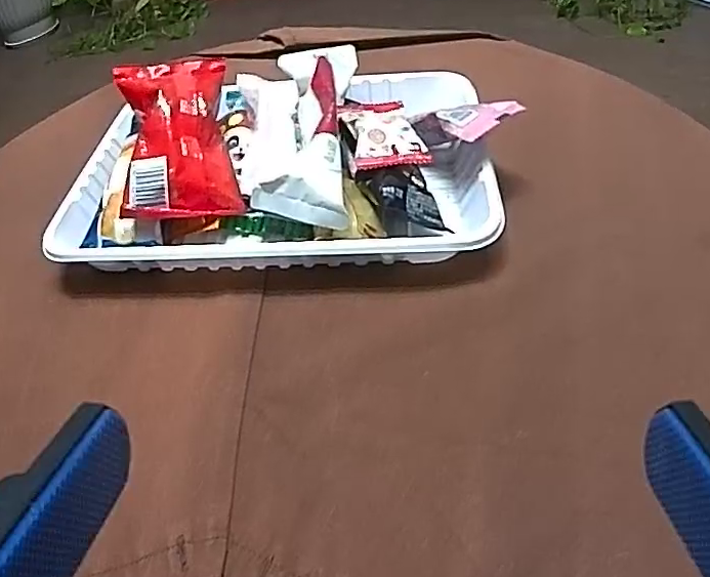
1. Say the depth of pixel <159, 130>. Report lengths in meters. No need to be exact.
~0.37 m
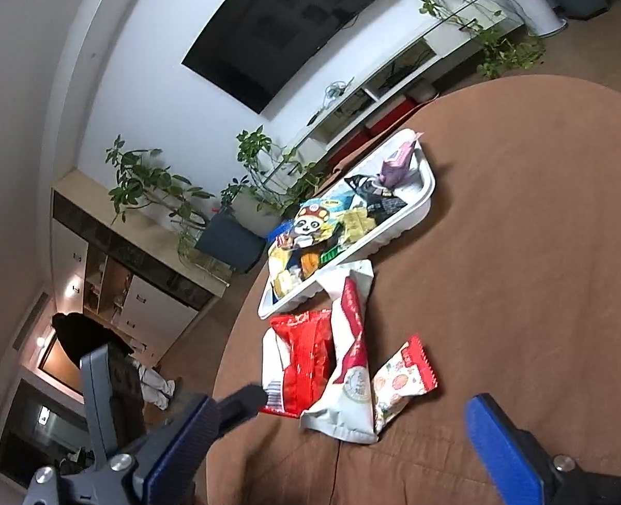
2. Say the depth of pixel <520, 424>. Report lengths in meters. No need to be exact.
~0.11 m
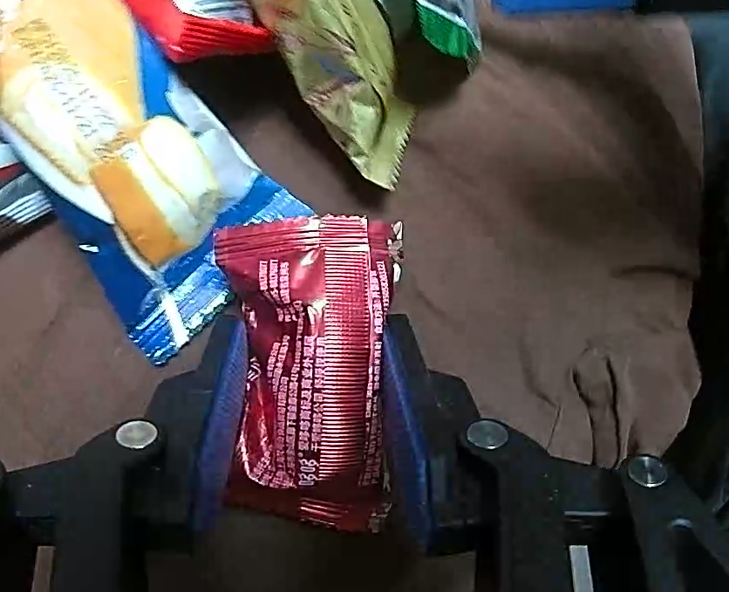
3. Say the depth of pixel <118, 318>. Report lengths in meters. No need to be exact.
~0.17 m
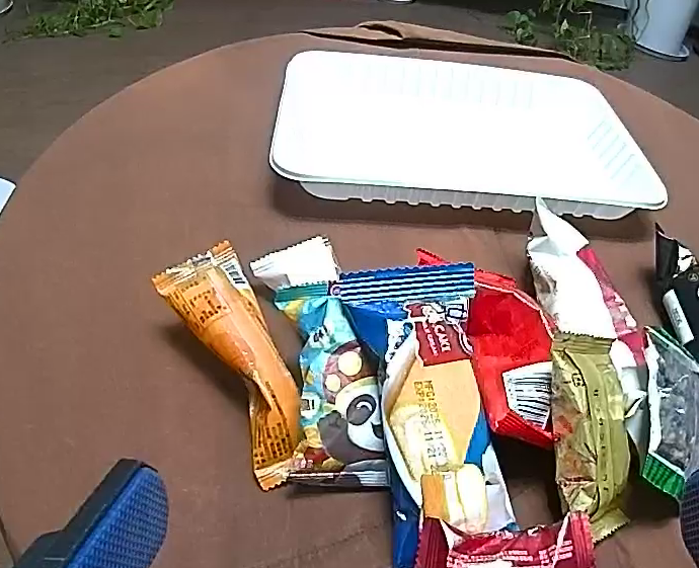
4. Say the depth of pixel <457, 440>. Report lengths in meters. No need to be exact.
~0.28 m
